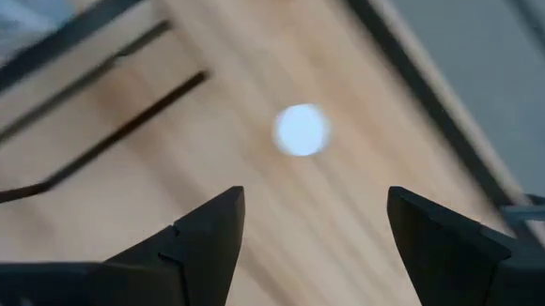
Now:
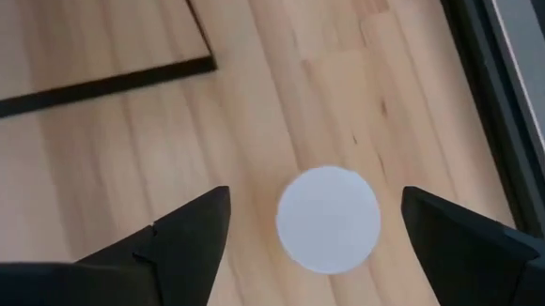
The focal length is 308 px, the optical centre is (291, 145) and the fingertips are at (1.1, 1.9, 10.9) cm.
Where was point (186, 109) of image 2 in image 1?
[202, 107]
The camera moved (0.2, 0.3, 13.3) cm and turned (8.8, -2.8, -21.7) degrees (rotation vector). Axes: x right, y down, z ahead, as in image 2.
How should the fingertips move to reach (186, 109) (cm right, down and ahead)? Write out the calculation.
In image 1: (202, 107)
Lens distortion: small
Corrected for the turn = (202, 107) rotated by (-8.8, 2.8, 21.7) degrees = (230, 127)
Disparity in x = 230 − 186 = 44 px
Pixels from centre = 230 − 291 = -61 px
Depth = (focal length × move right − pixels from centre × move ahead) / disparity = (308 × 0.2 − (-61) × 13.3) / 44 = (61.6 − (-811.3)) / 44 = 872.9 / 44 = 19.8 cm
Right of the camera = (x − centre x) × depth / focal length = (186 − 291) × 19.8 / 308 = -6.8 cm
Down from the camera = (y − centre y) × depth / focal length = (109 − 145) × 19.8 / 308 = -2.3 cm
From the fingertips = (right, down, depth) − fingertips = (-6.8, -2.3, 19.8) − (1.1, 1.9, 10.9) = (-7.9, -4.2, 8.9) cm
Would closing now pinch that exact spot? no
